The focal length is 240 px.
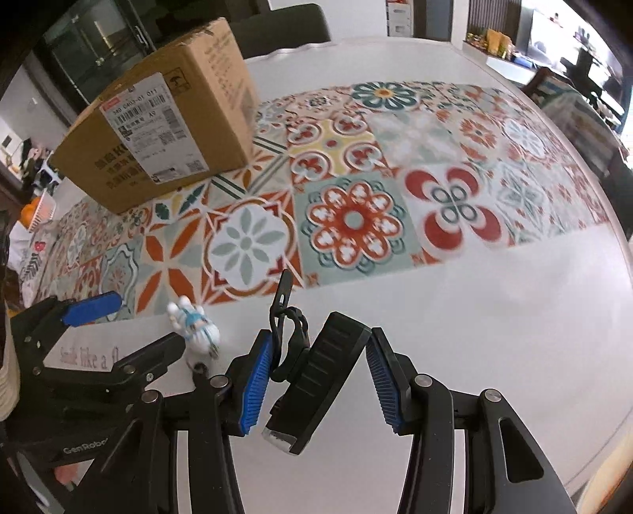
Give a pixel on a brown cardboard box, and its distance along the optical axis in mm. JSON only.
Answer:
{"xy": [170, 131], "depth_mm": 169}

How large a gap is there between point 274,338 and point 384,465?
124 millimetres

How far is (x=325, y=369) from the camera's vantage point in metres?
0.100

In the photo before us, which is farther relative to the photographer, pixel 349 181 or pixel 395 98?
pixel 395 98

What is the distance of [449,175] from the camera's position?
0.199 m

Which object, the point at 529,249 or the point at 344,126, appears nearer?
the point at 529,249

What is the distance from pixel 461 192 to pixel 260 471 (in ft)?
0.956

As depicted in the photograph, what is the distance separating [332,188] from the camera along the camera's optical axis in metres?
0.210

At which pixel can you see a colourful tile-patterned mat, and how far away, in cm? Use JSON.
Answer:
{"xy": [356, 221], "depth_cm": 19.5}

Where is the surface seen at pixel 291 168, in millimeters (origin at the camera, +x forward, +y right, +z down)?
(228, -29, -104)

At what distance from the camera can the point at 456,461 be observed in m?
0.117

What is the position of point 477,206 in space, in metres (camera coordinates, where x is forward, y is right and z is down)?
(0.183, 0.143, -0.060)

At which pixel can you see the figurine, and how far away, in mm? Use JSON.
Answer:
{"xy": [196, 328], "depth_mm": 153}

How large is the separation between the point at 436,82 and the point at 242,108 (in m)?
0.305

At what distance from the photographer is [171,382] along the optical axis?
0.168 metres

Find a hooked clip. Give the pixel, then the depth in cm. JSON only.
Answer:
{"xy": [283, 300], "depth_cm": 12.9}

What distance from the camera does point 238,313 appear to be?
0.182 meters

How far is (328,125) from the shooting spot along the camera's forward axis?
24.7cm

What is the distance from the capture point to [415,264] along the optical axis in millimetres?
174

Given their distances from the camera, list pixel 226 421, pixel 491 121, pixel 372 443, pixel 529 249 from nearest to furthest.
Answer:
pixel 226 421 < pixel 372 443 < pixel 529 249 < pixel 491 121

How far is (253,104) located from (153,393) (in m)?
0.317
